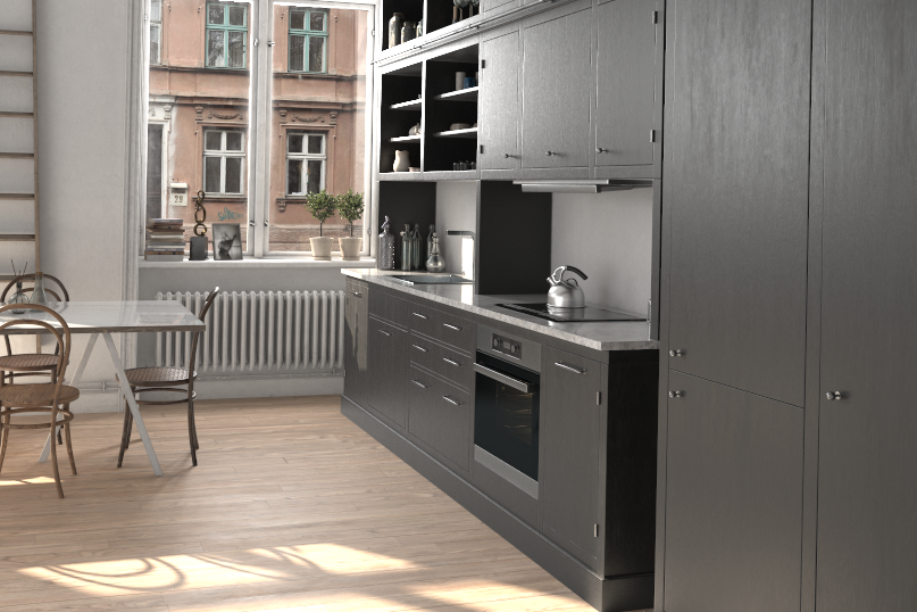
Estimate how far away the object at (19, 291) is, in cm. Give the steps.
Edge pixels: (11, 258), (11, 304)
True span ≈ 24.1 cm
Span in the image = 304 − 258 = 46 px
Focal length ≈ 1010 px
Distance = focal length × true span ÷ span in the image = 1010 × 24.1 ÷ 46 = 529.2 cm
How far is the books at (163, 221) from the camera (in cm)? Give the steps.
Edge pixels: (147, 221), (183, 221)
True span ≈ 24.7 cm
Span in the image = 183 − 147 = 36 px
Distance = focal length × true span ÷ span in the image = 1010 × 24.7 ÷ 36 = 693.0 cm
